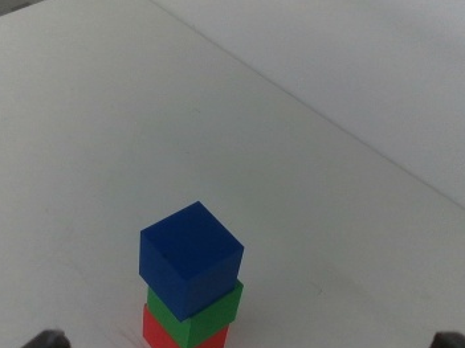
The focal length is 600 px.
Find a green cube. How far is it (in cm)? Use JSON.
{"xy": [190, 331], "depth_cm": 42.2}
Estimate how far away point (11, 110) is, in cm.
66.5
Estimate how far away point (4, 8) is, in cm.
93.3
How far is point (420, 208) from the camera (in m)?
0.652
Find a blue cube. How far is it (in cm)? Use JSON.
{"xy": [190, 250], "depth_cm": 39.3}
